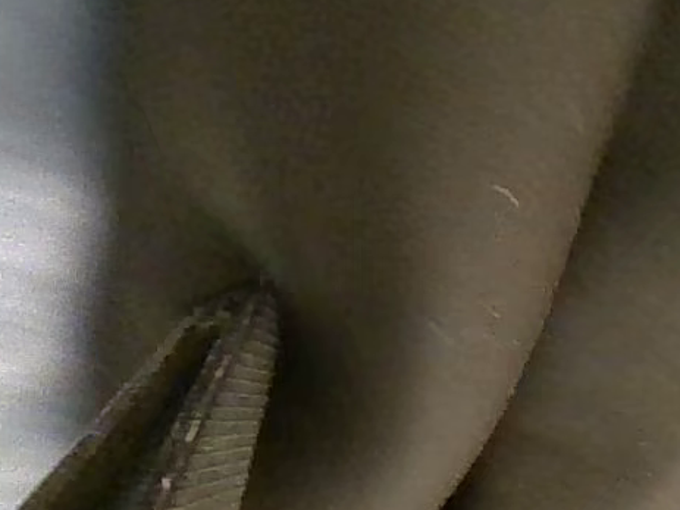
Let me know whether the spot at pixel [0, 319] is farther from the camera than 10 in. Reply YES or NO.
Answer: NO
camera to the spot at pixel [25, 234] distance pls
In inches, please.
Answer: ~5.0 in
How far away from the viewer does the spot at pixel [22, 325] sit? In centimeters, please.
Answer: ~13.3 cm
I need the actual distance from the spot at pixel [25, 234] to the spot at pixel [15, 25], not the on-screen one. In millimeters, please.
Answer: ~25 mm
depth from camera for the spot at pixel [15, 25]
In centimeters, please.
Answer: ~11.4 cm
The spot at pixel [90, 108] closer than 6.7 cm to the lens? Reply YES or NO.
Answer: NO
